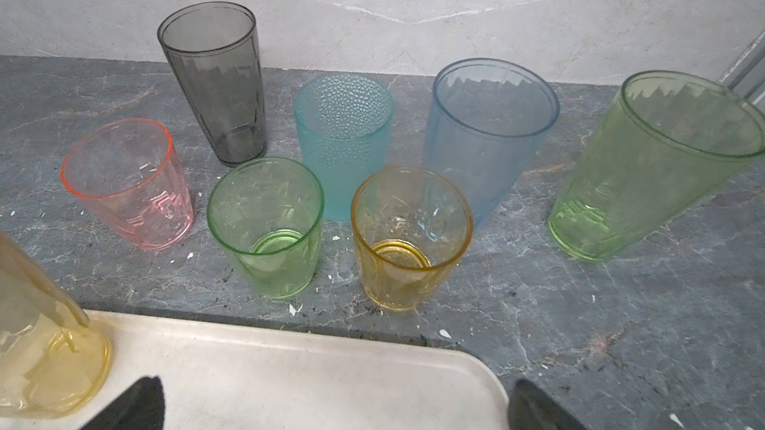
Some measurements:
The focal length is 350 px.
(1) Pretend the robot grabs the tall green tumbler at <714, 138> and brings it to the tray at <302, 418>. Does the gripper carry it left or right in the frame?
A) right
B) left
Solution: B
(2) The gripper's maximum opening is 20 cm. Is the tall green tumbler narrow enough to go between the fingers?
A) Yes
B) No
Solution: A
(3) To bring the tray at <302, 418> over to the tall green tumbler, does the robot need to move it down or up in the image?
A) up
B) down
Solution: A
